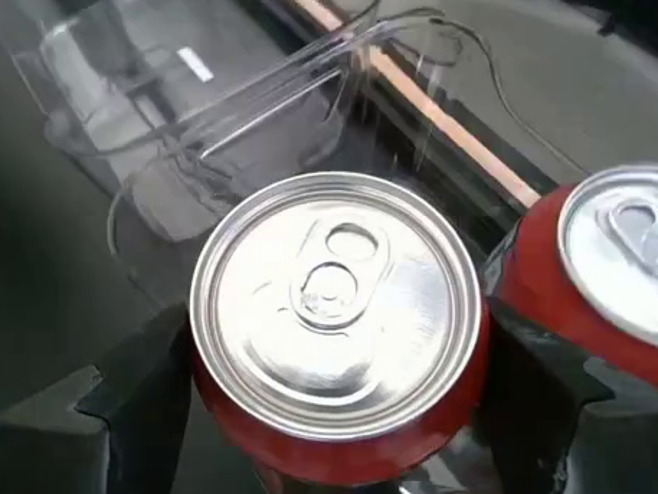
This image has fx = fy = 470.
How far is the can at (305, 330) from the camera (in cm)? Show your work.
Physical size ≈ 5.4 cm
Edge pixels: (193, 339), (486, 317)
Size in the image = √((486 - 193)² + (339 - 317)²) = 294 px
Depth = focal length · physical size / size in the image = 470 · 5.4 / 294 = 8.6 cm
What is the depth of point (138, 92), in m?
0.334
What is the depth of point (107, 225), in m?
0.291
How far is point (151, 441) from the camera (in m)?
0.074
